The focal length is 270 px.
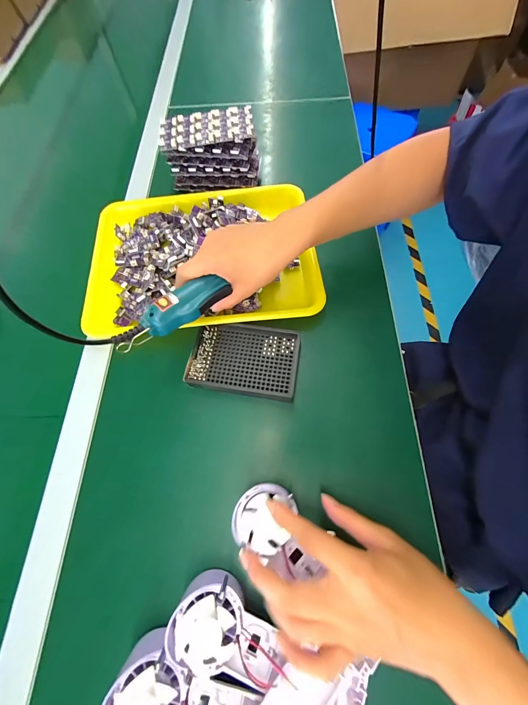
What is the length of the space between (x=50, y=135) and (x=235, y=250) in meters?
1.415

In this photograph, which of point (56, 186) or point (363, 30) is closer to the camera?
point (363, 30)

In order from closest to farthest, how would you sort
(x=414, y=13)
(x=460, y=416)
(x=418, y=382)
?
(x=460, y=416) < (x=418, y=382) < (x=414, y=13)

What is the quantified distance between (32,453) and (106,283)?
32.57 inches

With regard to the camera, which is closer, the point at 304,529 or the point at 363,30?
the point at 304,529

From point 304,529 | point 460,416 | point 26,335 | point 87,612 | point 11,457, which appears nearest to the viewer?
point 304,529

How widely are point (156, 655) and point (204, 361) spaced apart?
276 millimetres

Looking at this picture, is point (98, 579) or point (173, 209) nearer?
point (98, 579)

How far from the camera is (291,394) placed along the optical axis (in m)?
0.334

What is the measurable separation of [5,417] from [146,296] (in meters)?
0.865

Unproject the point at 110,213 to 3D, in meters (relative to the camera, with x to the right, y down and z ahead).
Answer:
(-0.252, -0.227, 0.445)

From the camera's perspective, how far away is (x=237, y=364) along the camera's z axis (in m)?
0.355

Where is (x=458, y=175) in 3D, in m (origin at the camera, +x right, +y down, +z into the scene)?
(0.207, -0.189, 0.289)

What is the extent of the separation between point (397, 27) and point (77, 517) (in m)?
1.962

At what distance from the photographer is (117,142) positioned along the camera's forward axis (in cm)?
132.0

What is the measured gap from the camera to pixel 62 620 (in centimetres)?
26.9

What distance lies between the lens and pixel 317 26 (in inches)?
30.59

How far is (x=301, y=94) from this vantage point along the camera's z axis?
88.8cm

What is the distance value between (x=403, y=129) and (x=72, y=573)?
1.500m

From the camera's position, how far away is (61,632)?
0.866 feet

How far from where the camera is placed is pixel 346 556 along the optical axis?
0.206 m

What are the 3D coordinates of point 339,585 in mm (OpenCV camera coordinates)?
(55, 171, 200)

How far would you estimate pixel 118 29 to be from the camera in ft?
4.691
